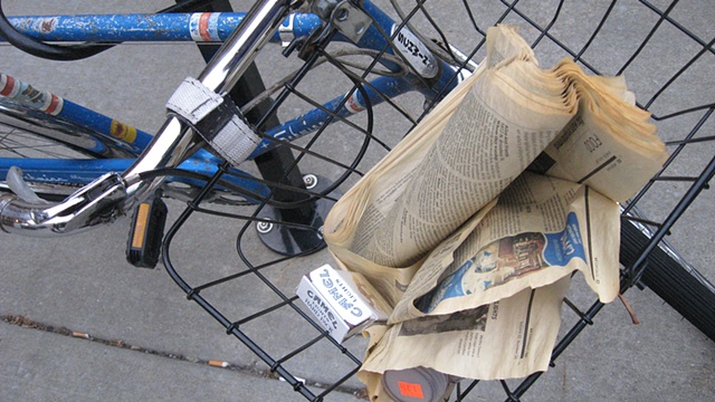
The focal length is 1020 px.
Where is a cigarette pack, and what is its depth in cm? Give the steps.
Position in the image: (340, 302)
Edge pixels: (302, 278), (383, 321)
Apparent size = √((383 - 302)² + (321 - 278)²) = 92 px
True size ≈ 7.9 cm
Distance = focal length × true size / apparent size = 1020 × 7.9 / 92 = 87.6 cm
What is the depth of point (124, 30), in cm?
115.4
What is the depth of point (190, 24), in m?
1.130
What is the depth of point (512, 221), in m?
0.835
